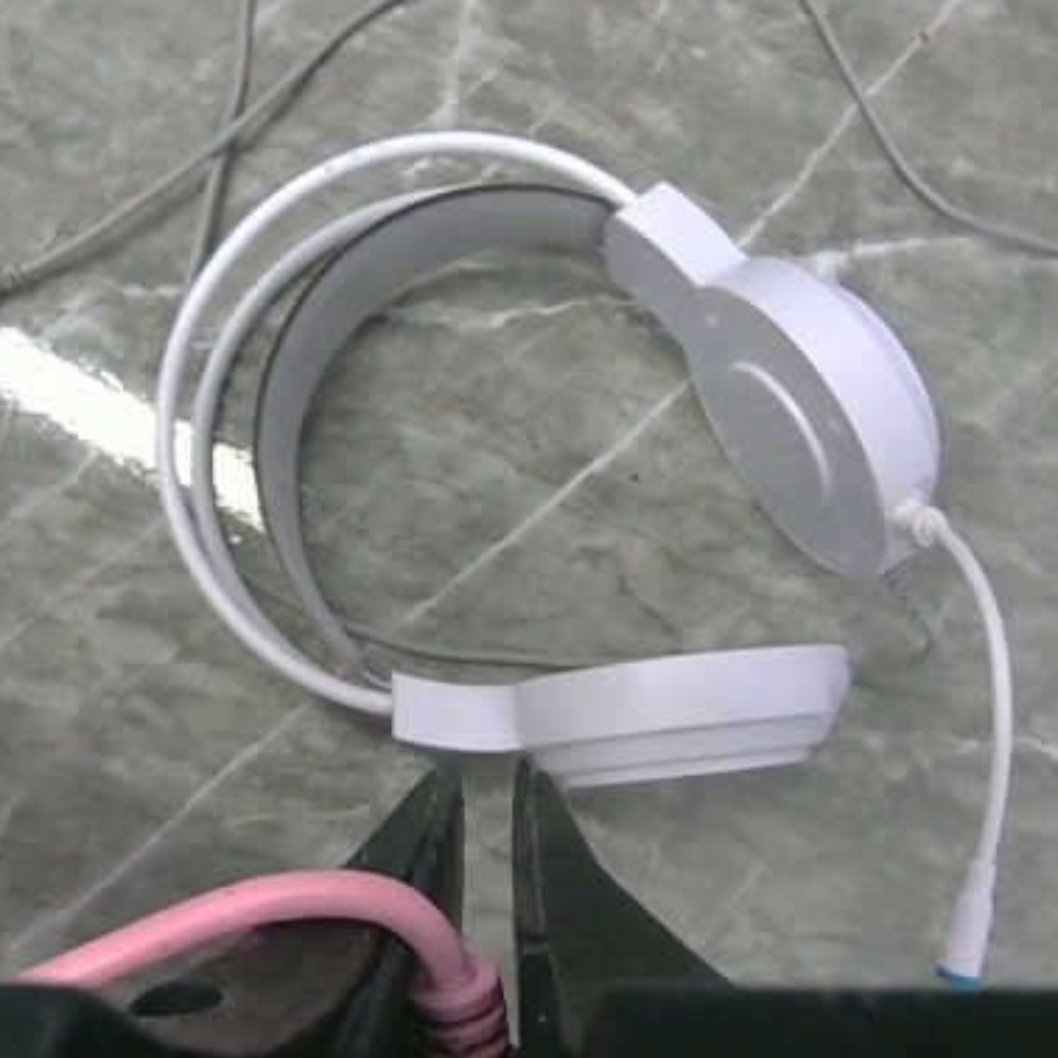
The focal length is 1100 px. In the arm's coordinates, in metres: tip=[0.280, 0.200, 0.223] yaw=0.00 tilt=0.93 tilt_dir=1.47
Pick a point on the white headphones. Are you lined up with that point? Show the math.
White headphones: pixel (813, 396)
Going straight down, the gripper lands at: (439, 749)
Error right in the picture ~ 0.098 m
Error up in the picture ~ 0.095 m
Picture right, in the arm's axes = (cos(yaw), sin(yaw)) = (cos(0.00), sin(0.00)) = (1.000, 0.000)
Picture up, in the arm's axes = (-sin(yaw), cos(yaw)) = (0.000, 1.000)
Move = error right * picture right + error up * picture up = 0.098 * (1.000, 0.000) + 0.095 * (0.000, 1.000) = (0.098, 0.095) m
Goal = tip + move = (0.280, 0.200) + (0.098, 0.095) = (0.378, 0.295) m
Distance to move = sqrt(0.098**2 + 0.095**2) = 0.136 m
Lined up (within 0.02 m)? 0.136 >= 0.02, so no
